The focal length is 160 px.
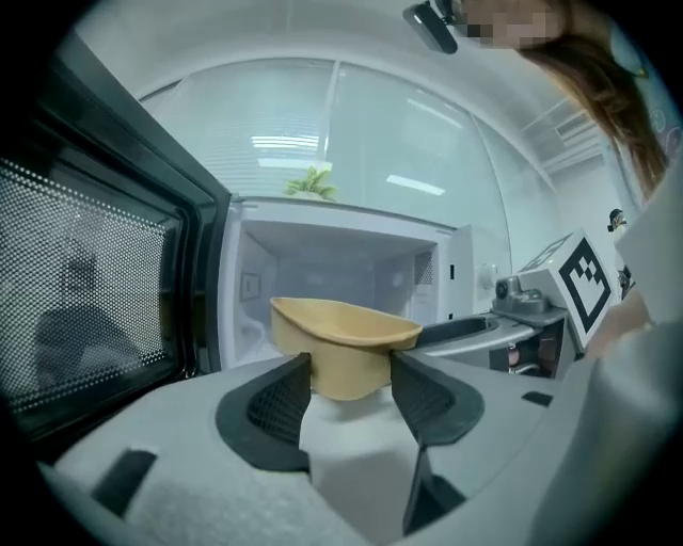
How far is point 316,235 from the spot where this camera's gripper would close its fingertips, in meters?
0.165

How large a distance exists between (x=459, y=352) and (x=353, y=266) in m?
0.383

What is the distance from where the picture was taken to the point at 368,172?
1.759 feet

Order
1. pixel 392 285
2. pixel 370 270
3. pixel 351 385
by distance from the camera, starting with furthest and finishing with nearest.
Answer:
pixel 370 270 > pixel 392 285 > pixel 351 385

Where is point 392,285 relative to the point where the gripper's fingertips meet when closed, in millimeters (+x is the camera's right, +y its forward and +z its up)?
(99, 252, 26)

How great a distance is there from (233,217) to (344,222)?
0.135 m

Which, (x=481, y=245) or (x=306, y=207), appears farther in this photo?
(x=481, y=245)

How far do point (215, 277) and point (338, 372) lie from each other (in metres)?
0.155

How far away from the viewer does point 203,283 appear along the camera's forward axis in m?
0.128

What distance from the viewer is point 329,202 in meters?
0.190

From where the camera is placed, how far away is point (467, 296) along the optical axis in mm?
208

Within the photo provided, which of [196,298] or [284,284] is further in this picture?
[284,284]

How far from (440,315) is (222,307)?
292 mm

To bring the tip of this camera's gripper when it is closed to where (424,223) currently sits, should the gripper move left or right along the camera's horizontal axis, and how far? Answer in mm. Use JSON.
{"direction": "right", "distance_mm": 109}

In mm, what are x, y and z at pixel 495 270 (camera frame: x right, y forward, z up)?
(234, 198, 5)

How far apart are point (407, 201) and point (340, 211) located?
0.477m

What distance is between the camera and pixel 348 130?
1.758ft

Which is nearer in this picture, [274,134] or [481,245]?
[481,245]

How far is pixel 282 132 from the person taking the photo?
1.595ft

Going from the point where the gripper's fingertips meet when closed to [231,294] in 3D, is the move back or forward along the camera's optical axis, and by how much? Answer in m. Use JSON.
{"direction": "forward", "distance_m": 0.054}

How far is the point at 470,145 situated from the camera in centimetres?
69.9

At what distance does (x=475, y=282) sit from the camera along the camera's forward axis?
0.203 meters

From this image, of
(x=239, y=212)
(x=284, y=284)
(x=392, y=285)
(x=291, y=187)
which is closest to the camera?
(x=239, y=212)

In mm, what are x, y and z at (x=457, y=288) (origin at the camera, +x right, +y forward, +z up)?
(172, 220, -23)

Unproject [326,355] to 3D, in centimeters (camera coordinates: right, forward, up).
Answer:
(-1.1, 8.6, -4.7)

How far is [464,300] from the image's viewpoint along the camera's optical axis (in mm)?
210

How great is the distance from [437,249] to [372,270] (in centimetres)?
24.6
